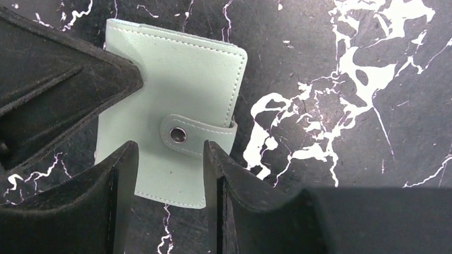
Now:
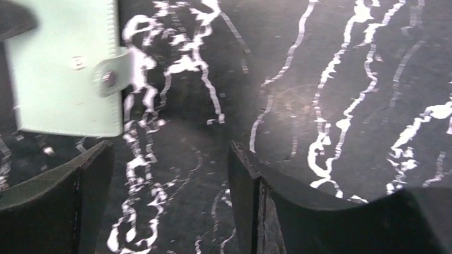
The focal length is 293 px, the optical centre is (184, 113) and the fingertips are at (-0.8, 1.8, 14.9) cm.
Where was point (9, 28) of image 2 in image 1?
[118, 92]
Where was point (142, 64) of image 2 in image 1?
[262, 143]
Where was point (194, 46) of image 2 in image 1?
[330, 136]
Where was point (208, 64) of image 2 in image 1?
[340, 157]
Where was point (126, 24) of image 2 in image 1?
[257, 100]
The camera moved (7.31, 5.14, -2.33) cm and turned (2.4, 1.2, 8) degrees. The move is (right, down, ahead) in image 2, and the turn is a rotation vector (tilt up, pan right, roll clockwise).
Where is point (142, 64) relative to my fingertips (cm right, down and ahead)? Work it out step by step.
Match in image 1: (262, 143)
Lens distortion: small
Corrected for the turn = (262, 143) rotated by (-2.4, -1.2, -8) degrees = (260, 144)
Shift in x = 260 - 142 = 118 px
Pixels from centre = 260 - 184 = 76 px
Depth = (focal length * move right - pixels from centre * move ahead) / shift = (293 * 7.31 - 76 * (-2.33)) / 118 = (2141.83 - (-177.08)) / 118 = 2318.91 / 118 = 19.7 cm
Right of the camera = (x - centre x) * depth / focal length = (142 - 184) * 19.7 / 293 = -2.8 cm
Down from the camera = (y - centre y) * depth / focal length = (64 - 113) * 19.7 / 293 = -3.3 cm
From the fingertips = (right, down, depth) - fingertips = (-2.8, -3.3, 19.7) - (-0.8, 1.8, 14.9) = (-2.0, -5.1, 4.8) cm
Between the fingers? no
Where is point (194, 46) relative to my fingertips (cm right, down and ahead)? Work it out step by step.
Match in image 1: (330, 136)
Lens distortion: small
Corrected for the turn = (330, 136) rotated by (-2.4, -1.2, -8) degrees = (325, 128)
Shift in x = 325 - 194 = 131 px
Pixels from centre = 325 - 184 = 141 px
Depth = (focal length * move right - pixels from centre * move ahead) / shift = (293 * 7.31 - 141 * (-2.33)) / 131 = (2141.83 - (-328.53)) / 131 = 2470.36 / 131 = 18.9 cm
Right of the camera = (x - centre x) * depth / focal length = (194 - 184) * 18.9 / 293 = 0.6 cm
Down from the camera = (y - centre y) * depth / focal length = (46 - 113) * 18.9 / 293 = -4.3 cm
From the fingertips = (right, down, depth) - fingertips = (0.6, -4.3, 18.9) - (-0.8, 1.8, 14.9) = (1.4, -6.1, 4.0) cm
Between the fingers? no
